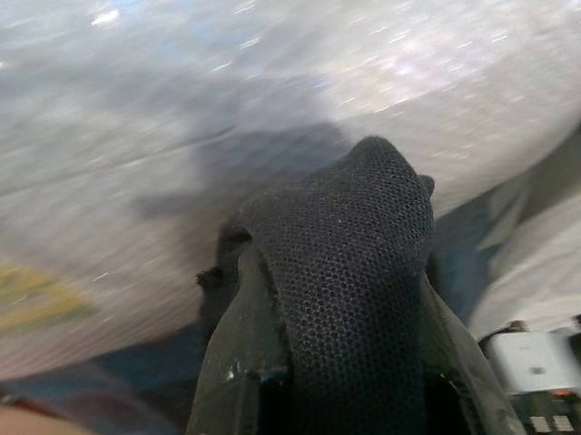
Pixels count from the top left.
1. Which would the camera see as farther away: the surface at x=158, y=237 or the surface at x=287, y=211?
[1] the surface at x=287, y=211
[2] the surface at x=158, y=237
[2]
2. Which would the camera see as farther away: the surface at x=32, y=146 or the surface at x=378, y=117?
[1] the surface at x=32, y=146
[2] the surface at x=378, y=117
[2]
3. Calculate the distance from the surface at x=287, y=211 to the surface at x=281, y=245. [millimetres]
8 millimetres
4. What depth would a depth sensor at the camera report for the surface at x=281, y=245?
[1] 67 millimetres
[2] 113 millimetres
[3] 40 millimetres
[4] 191 millimetres
[1]
5. camera to the surface at x=321, y=227 distance pls
[1] 143 millimetres
[2] 67 millimetres
[2]
6. Report the point-to-point distance between the surface at x=378, y=117 and the surface at x=158, y=237.
[1] 278 millimetres
[2] 174 millimetres
[3] 109 millimetres
[3]
7. Distance of the surface at x=400, y=339 from the lens?
[1] 60 millimetres
[2] 123 millimetres
[1]
